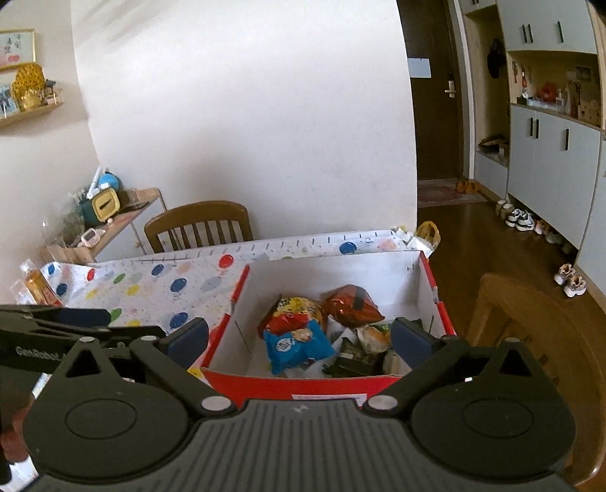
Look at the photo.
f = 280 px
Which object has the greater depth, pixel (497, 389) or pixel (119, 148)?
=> pixel (119, 148)
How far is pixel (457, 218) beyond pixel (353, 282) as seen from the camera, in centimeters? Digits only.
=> 162.1
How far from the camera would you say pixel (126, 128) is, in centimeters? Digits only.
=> 111.9
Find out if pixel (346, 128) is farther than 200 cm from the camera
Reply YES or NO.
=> NO
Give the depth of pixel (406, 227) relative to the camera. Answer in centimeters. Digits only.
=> 137.4
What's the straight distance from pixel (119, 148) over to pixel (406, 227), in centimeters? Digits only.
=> 153.9
